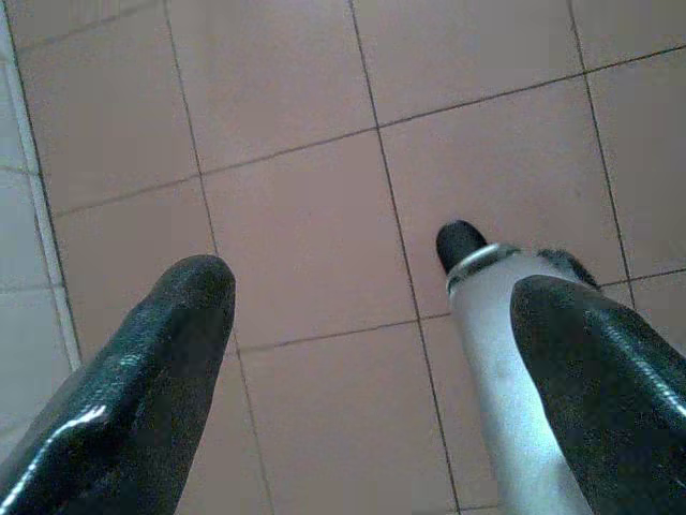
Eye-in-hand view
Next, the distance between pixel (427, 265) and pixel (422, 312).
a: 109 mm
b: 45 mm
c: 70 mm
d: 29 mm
c: 70 mm
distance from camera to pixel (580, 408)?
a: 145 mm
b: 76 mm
b: 76 mm
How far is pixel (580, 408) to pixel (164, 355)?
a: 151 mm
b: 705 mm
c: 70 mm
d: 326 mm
c: 70 mm
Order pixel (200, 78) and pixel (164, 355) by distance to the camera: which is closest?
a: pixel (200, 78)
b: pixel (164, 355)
b: pixel (164, 355)
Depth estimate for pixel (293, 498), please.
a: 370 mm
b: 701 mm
b: 701 mm
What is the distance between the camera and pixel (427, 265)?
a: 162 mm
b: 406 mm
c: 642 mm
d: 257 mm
c: 642 mm
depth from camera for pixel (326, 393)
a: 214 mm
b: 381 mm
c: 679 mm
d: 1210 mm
c: 679 mm
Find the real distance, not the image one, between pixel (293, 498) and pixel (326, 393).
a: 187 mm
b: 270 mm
a: 187 mm
